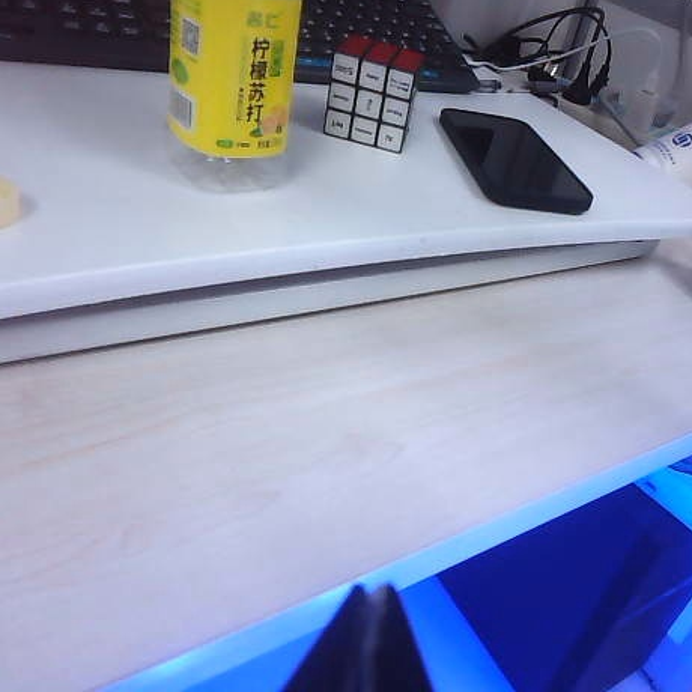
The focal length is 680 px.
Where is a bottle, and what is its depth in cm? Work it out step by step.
Position in the image: (236, 18)
Edges: (171, 79), (293, 81)
Apparent size = √((293 − 171)² + (81 − 79)²) = 122 px
Actual size ≈ 6.1 cm
Depth = focal length × actual size ÷ apparent size = 680 × 6.1 ÷ 122 = 34.0 cm
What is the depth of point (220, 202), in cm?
37.5
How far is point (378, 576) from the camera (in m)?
0.281
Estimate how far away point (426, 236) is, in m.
0.407
